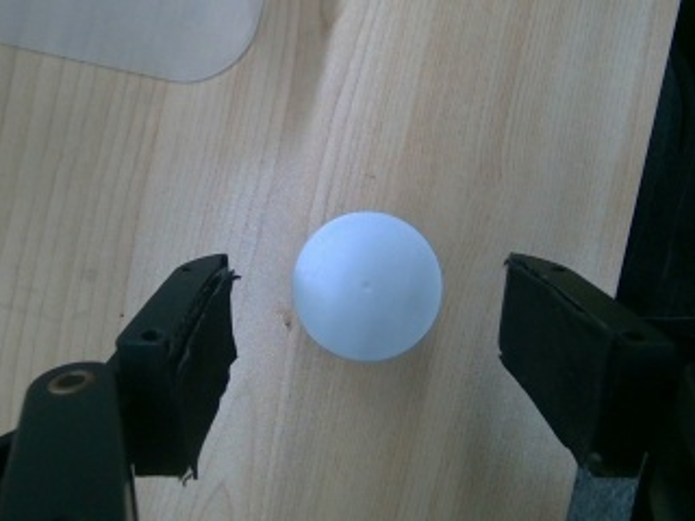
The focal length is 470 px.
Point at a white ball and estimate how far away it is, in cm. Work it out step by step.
Pixel: (365, 285)
Opposite edges: (294, 287), (441, 287)
Apparent span = 441 - 294 = 147 px
Real span ~ 3.9 cm
Distance from the camera = focal length * real span / apparent span = 470 * 3.9 / 147 = 12.5 cm
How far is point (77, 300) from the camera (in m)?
0.184
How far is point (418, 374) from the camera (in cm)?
17.7
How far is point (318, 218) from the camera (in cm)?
18.0
